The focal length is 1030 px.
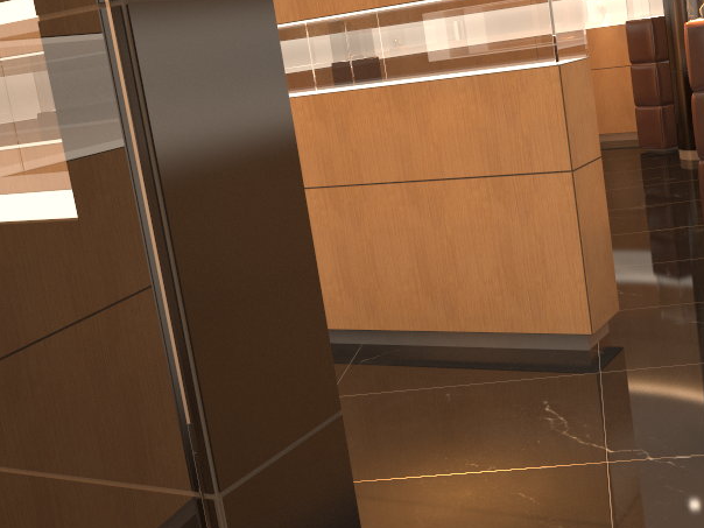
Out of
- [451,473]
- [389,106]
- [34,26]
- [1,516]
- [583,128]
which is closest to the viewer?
[1,516]

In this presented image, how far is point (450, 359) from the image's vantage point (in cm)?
543

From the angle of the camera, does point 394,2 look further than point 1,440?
Yes

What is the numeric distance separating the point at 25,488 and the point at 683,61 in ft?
32.3

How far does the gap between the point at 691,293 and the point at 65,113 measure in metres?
4.90

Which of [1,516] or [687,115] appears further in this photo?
[687,115]

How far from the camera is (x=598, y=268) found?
5179 mm

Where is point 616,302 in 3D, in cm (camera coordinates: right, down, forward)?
(139, 20, 538)

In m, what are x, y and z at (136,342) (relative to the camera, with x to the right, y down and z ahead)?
(-0.35, 0.13, 1.75)

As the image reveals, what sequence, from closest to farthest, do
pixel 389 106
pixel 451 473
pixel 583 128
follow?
pixel 451 473 < pixel 583 128 < pixel 389 106

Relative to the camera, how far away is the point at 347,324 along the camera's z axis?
5.93 m

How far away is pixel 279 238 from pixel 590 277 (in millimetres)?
3320

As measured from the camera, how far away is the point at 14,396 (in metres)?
1.48

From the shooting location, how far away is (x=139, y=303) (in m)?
1.76

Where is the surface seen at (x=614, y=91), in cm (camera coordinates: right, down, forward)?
(330, -217, 1271)

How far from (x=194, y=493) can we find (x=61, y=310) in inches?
18.6

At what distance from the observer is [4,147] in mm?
1488

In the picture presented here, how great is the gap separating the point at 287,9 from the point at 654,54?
6.68 metres

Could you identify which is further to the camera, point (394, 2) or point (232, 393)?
point (394, 2)

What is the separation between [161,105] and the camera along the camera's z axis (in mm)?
1781

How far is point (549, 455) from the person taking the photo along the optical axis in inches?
160

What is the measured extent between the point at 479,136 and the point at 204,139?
343 cm

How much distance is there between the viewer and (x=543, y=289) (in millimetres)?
5186
